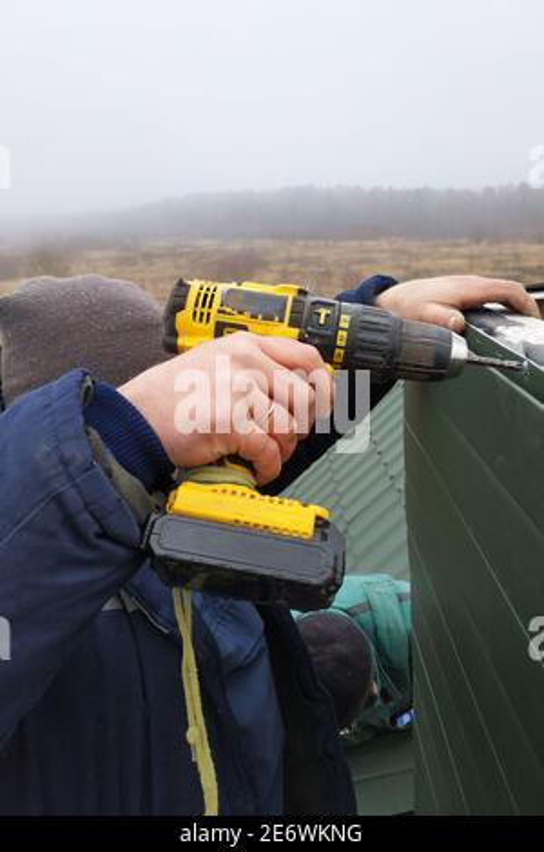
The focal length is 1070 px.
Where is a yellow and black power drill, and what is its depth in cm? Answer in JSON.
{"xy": [225, 490], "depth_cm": 63.5}
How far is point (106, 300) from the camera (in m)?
0.88
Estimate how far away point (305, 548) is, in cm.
62.6
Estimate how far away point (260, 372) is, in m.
0.64
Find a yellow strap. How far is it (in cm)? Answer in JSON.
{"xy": [194, 706], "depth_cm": 68.1}
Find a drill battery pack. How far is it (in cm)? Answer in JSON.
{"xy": [247, 546], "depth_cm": 61.9}
